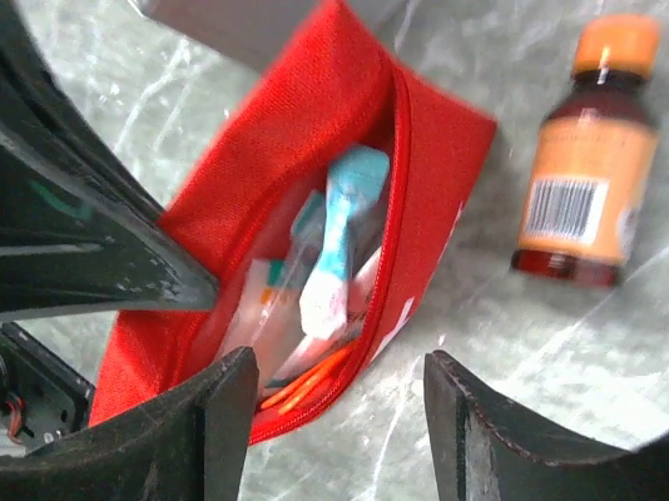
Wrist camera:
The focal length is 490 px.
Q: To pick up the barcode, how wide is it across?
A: roughly 2.7 centimetres
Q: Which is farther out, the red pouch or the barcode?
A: the barcode
